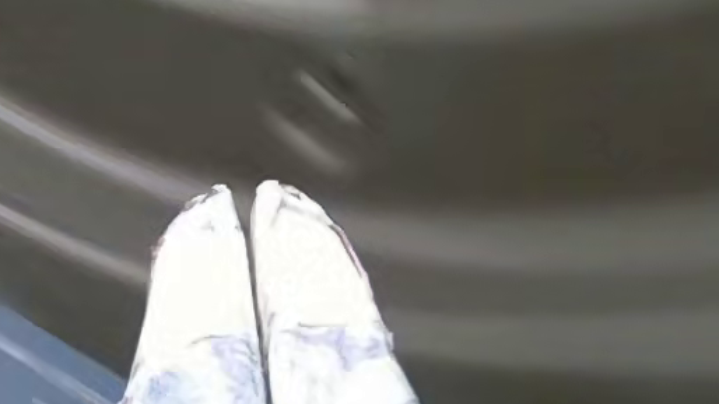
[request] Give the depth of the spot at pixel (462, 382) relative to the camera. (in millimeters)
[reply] I'd say 216 mm.
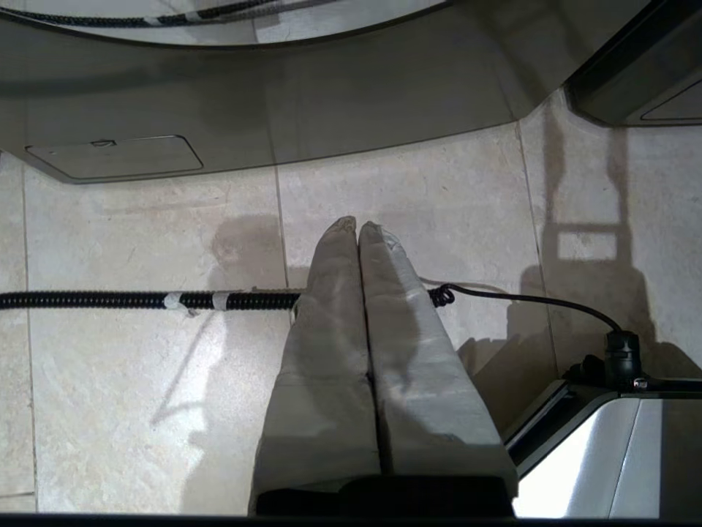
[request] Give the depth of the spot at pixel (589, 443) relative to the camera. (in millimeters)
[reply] I'd say 372 mm.
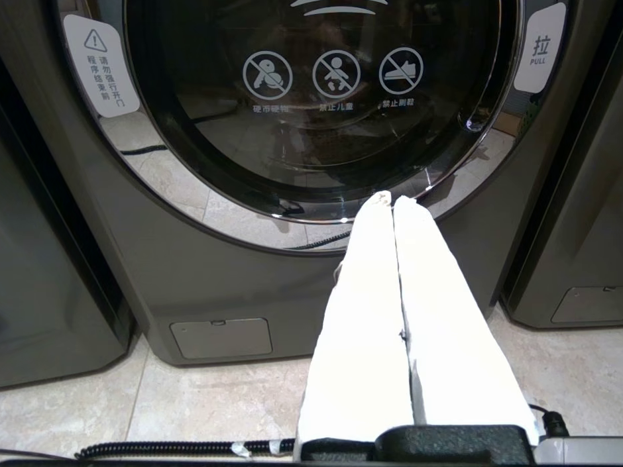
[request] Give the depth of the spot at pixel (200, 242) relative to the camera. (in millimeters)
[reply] I'd say 613 mm.
